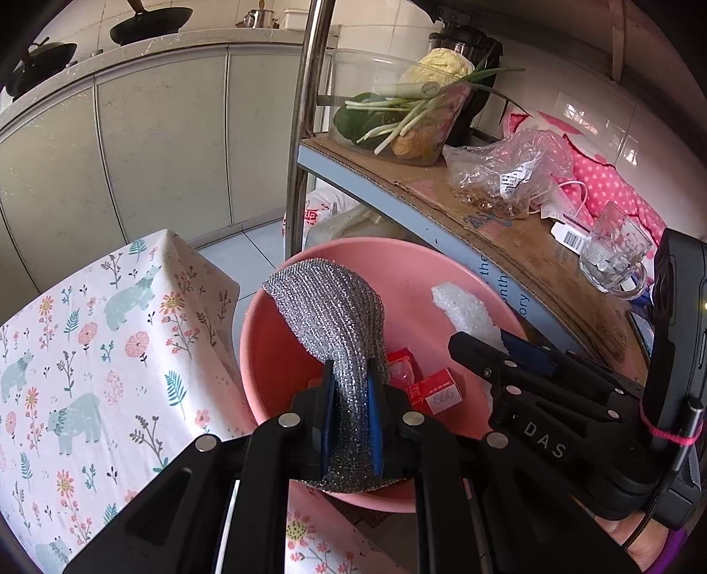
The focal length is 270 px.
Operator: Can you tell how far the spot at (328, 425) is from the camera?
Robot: 76 millimeters
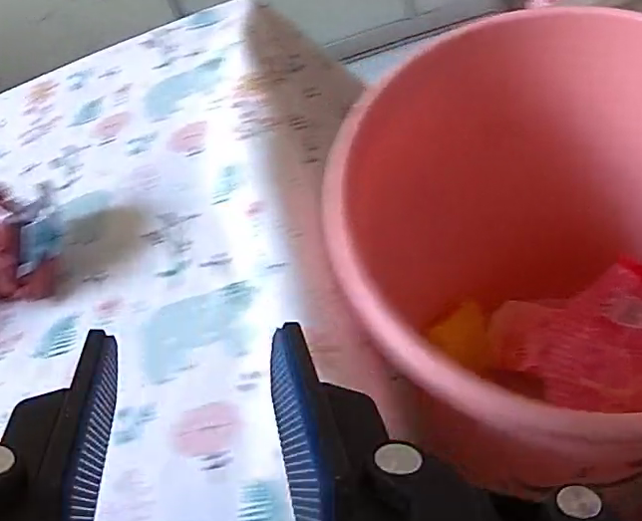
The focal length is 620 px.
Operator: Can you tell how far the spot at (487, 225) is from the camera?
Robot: 350 millimeters
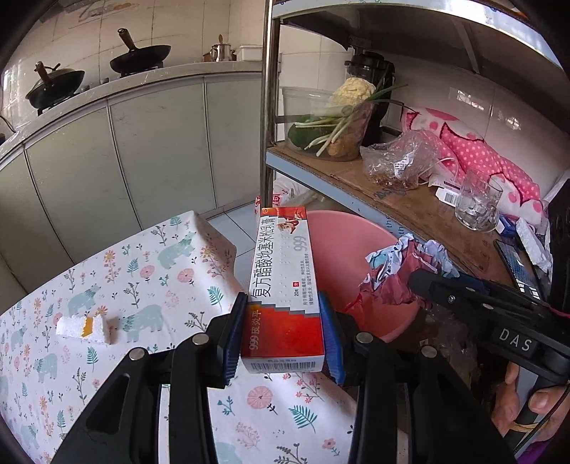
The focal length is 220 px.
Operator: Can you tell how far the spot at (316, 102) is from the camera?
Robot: 371 millimeters
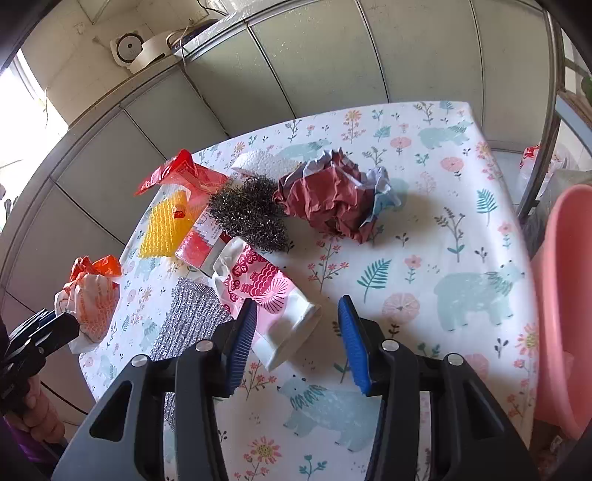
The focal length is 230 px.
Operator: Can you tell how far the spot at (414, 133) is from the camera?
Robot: 190 millimeters
